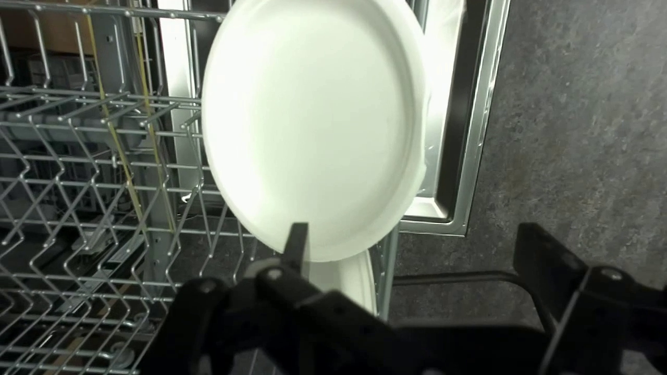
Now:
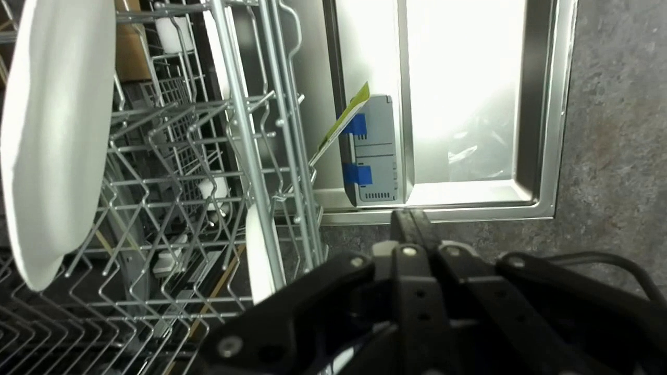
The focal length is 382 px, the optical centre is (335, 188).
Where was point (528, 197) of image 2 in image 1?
[444, 215]
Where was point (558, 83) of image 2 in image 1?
[478, 118]
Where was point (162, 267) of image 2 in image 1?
[82, 246]
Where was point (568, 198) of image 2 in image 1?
[484, 220]
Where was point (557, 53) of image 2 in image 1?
[479, 91]
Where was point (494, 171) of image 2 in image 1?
[418, 188]
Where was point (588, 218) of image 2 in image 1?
[499, 240]
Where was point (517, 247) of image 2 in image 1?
[436, 261]
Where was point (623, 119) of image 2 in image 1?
[535, 156]
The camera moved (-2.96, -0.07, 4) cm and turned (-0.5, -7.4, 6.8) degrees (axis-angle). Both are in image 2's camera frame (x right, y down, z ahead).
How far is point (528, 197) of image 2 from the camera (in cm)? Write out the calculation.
Same point in image 1: (444, 215)
Lens distortion: small
Corrected for the turn = (444, 215) rotated by (0.5, 7.4, -6.8) degrees = (502, 196)
Disparity in x = 502 − 528 = -26 px
Pixels from centre = 502 − 335 = 167 px
Depth = (focal length × move right − pixels from centre × move ahead) ÷ disparity = (382 × (-2.96) − 167 × 4) ÷ (-26) = (-1130.72 − 668) ÷ (-26) = -1798.72 ÷ (-26) = 69.2 cm
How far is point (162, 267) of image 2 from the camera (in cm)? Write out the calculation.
Same point in image 1: (82, 246)
Lens distortion: small
Corrected for the turn = (82, 246) rotated by (0.5, 7.4, -6.8) degrees = (156, 263)
Disparity in x = 156 − 162 = -6 px, too small to triangulate
Estimated depth ≈ 68.4 cm
